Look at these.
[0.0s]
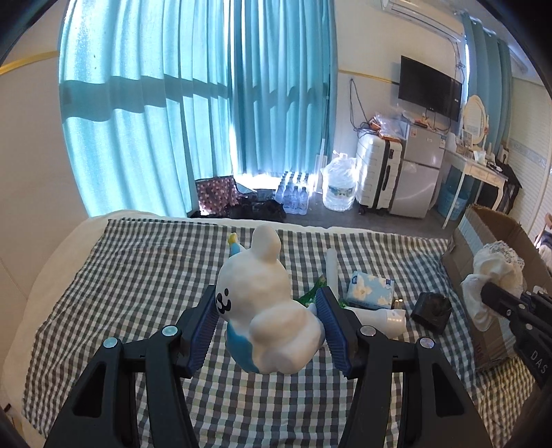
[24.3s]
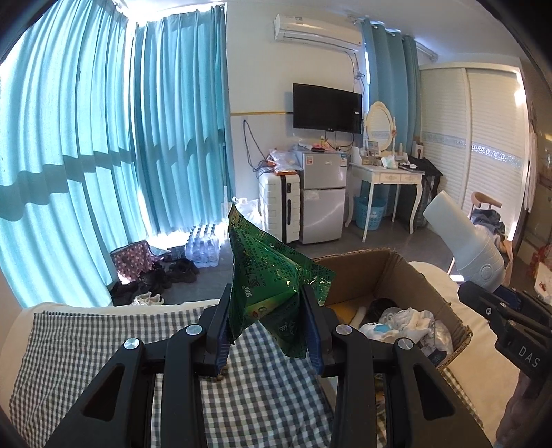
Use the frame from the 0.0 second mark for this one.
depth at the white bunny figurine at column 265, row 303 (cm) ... 9
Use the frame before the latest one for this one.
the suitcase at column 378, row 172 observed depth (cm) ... 140
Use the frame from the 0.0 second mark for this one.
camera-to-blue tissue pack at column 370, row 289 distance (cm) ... 29
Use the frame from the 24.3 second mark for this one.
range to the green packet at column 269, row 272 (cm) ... 10
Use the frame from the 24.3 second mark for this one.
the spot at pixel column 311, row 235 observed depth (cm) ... 182
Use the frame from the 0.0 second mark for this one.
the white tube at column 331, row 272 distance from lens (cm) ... 33
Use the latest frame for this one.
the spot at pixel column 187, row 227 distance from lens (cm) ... 205
